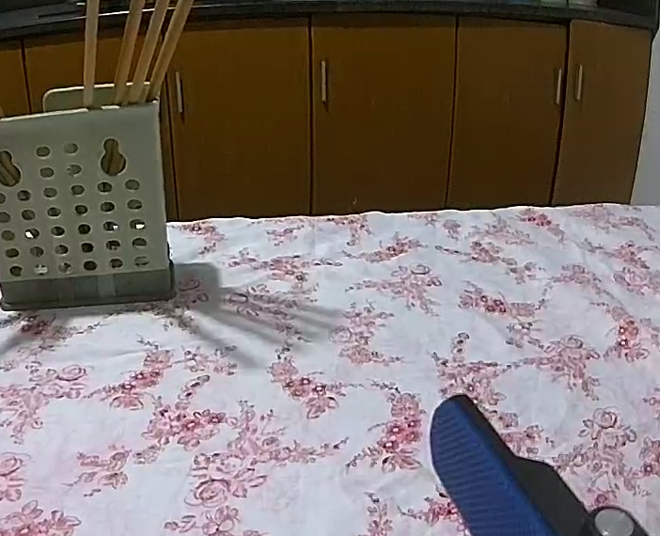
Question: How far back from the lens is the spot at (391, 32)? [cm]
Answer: 147.4

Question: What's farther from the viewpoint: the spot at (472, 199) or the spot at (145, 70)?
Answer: spot at (472, 199)

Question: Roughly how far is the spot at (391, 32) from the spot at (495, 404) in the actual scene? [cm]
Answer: 135.4

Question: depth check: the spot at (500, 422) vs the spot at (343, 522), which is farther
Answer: spot at (500, 422)

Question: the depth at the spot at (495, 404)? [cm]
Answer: 32.1

